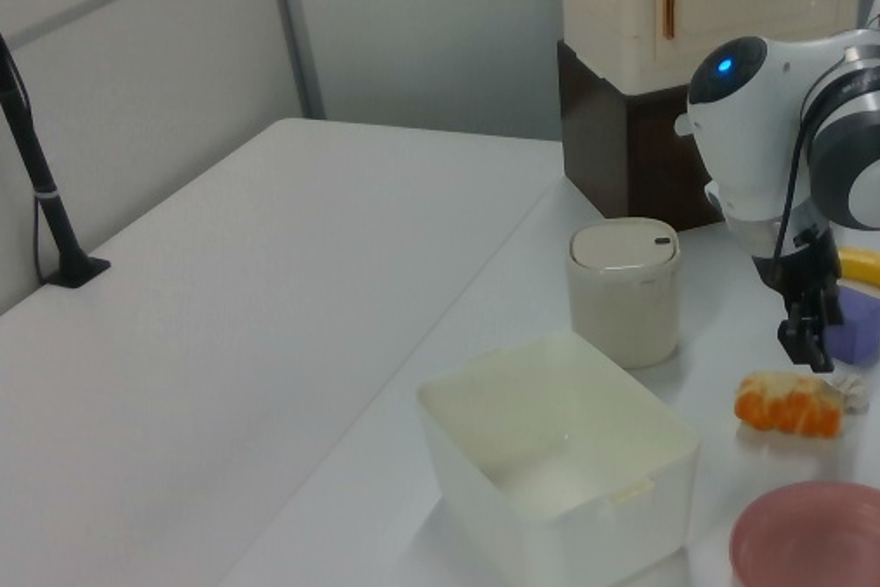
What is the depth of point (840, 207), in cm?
79.4
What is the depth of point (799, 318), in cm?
98.7
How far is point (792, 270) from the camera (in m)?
0.954
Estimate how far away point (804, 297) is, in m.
0.982
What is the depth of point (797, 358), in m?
1.021
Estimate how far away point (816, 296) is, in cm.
99.8
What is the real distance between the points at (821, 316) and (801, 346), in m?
0.038
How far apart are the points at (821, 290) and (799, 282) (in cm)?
4.4
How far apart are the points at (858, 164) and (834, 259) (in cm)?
21.1
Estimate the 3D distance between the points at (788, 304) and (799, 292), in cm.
2.0
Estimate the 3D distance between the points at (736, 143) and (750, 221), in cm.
8.6
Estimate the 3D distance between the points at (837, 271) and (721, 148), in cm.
27.2
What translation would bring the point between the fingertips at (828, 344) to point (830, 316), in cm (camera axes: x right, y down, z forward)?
0.3, -2.9, 0.6
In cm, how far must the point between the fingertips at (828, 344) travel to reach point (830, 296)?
5.2
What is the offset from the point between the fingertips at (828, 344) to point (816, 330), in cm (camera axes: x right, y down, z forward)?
-2.9, -1.1, -6.6
